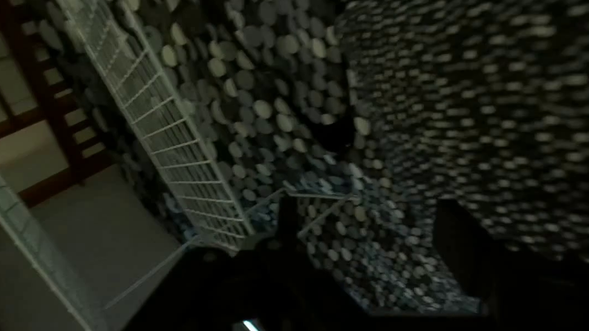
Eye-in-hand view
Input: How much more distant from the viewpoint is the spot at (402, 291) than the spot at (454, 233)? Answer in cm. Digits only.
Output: 44.4
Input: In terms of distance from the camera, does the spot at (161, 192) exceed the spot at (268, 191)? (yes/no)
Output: yes
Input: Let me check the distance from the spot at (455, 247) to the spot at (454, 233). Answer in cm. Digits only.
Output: 0.5
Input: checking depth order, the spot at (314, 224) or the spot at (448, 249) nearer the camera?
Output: spot at (448, 249)
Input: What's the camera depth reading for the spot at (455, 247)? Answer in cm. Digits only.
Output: 14.6
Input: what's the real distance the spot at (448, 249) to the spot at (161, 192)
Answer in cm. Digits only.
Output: 126.9
